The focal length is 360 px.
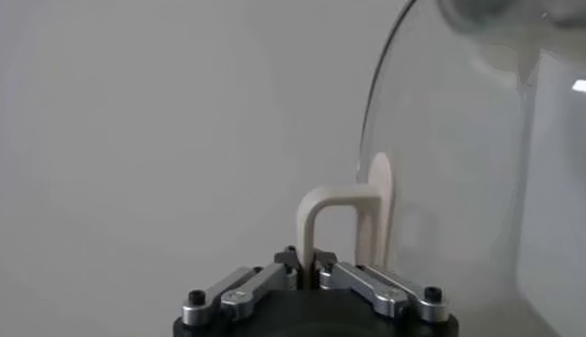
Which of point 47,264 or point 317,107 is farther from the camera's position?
point 47,264

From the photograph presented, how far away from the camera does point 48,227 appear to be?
0.693 meters

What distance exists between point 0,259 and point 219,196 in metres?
0.513

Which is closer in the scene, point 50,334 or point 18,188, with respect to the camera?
point 18,188

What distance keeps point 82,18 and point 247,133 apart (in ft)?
1.067

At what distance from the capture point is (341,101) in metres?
0.578

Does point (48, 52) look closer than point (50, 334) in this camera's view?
Yes

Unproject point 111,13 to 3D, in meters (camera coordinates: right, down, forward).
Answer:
(-0.293, -0.249, 0.564)

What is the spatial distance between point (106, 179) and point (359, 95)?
480mm

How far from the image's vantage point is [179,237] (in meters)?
0.677

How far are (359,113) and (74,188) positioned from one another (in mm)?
545

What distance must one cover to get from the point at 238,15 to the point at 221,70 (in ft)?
0.291

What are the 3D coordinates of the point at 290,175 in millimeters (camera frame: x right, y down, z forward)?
(-4, 11, 622)

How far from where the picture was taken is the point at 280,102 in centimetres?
58.6

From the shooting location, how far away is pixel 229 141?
2.009 feet

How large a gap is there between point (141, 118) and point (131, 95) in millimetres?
41

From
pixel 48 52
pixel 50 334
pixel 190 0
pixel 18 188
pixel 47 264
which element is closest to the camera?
pixel 190 0

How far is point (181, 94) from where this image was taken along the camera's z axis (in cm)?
59.5

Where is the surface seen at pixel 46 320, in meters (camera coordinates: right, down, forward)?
(-0.549, 0.336, 0.766)

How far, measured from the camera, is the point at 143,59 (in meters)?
0.582

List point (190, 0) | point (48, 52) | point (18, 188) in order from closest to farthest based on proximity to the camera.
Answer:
point (190, 0) < point (48, 52) < point (18, 188)

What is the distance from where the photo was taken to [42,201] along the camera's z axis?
2.221 feet

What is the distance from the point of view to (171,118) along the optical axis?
0.609 m
